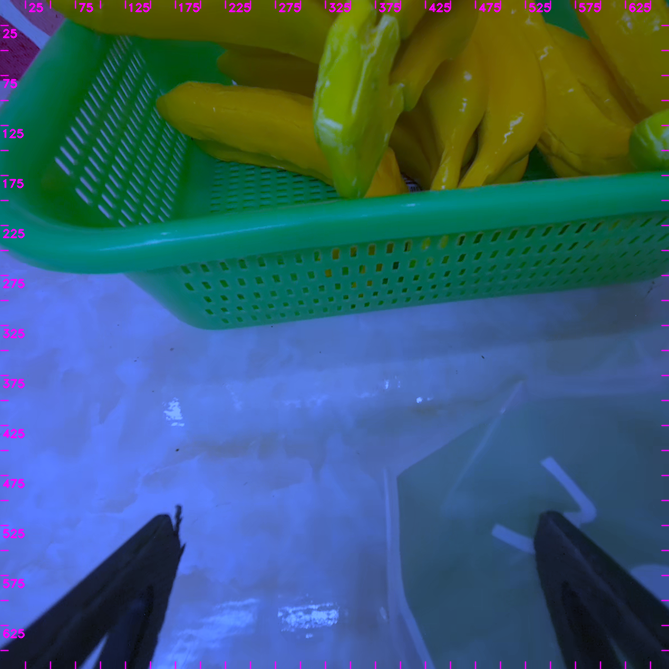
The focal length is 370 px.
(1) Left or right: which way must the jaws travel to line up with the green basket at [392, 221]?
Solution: Right.
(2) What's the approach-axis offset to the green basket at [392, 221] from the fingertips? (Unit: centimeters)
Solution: 5.6 centimeters.
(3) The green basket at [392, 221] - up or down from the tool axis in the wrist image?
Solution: Up.
